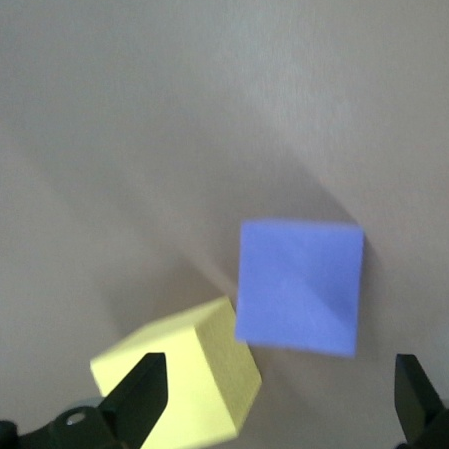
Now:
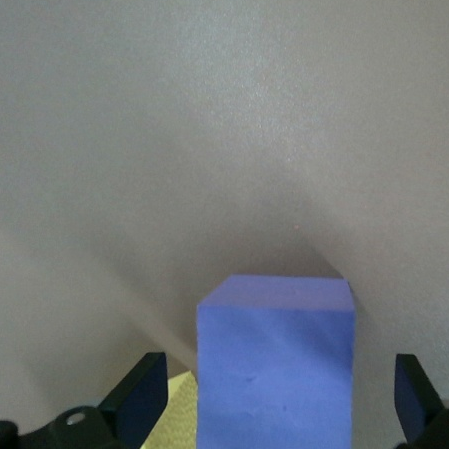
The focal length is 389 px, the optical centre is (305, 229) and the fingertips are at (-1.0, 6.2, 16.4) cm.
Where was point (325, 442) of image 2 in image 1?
[335, 336]
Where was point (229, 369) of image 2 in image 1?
[263, 275]
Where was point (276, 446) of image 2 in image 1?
[296, 337]
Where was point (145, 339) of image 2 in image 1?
[193, 269]
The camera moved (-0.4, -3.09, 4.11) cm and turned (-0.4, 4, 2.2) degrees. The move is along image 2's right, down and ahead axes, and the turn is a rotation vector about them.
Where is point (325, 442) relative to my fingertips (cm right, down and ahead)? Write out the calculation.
In image 1: (335, 336)
Lens distortion: small
With the camera's turn undone = (335, 336) rotated by (0.4, -4, -2.2) degrees = (312, 332)
Shift in y = 332 - 442 = -110 px
Pixels from centre = 332 - 229 = 103 px
Depth = (focal length * move down - pixels from centre * move ahead) / shift = (389 * (-3.09) - 103 * 4.11) / (-110) = (-1202.01 - 423.33) / (-110) = -1625.34 / (-110) = 14.8 cm
Right of the camera = (x - centre x) * depth / focal length = (325 - 305) * 14.8 / 389 = 0.8 cm
Down from the camera = (y - centre y) * depth / focal length = (442 - 229) * 14.8 / 389 = 8.1 cm
From the fingertips = (right, down, depth) - fingertips = (0.8, 8.1, 14.8) - (-1.0, 6.2, 16.4) = (1.8, 1.9, -1.6) cm
Would closing now pinch that exact spot? maybe
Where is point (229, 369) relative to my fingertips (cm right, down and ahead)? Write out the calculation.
In image 1: (263, 275)
Lens distortion: small
With the camera's turn undone = (263, 275) rotated by (0.4, -4, -2.2) degrees = (237, 275)
Shift in y = 275 - 369 = -94 px
Pixels from centre = 275 - 229 = 46 px
Depth = (focal length * move down - pixels from centre * move ahead) / shift = (389 * (-3.09) - 46 * 4.11) / (-94) = (-1202.01 - 189.06) / (-94) = -1391.07 / (-94) = 14.8 cm
Right of the camera = (x - centre x) * depth / focal length = (229 - 305) * 14.8 / 389 = -2.9 cm
Down from the camera = (y - centre y) * depth / focal length = (369 - 229) * 14.8 / 389 = 5.3 cm
From the fingertips = (right, down, depth) - fingertips = (-2.9, 5.3, 14.8) - (-1.0, 6.2, 16.4) = (-1.9, -0.9, -1.6) cm
Would closing now pinch that exact spot? maybe
